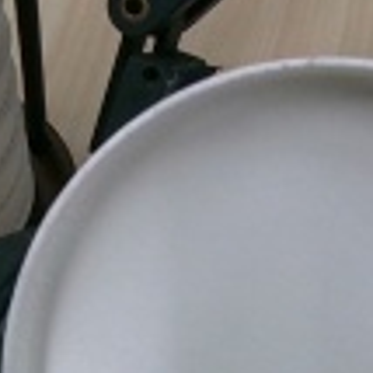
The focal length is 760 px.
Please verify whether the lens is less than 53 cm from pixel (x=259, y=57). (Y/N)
Y
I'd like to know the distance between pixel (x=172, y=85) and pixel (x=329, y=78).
Straight line: 61 mm.
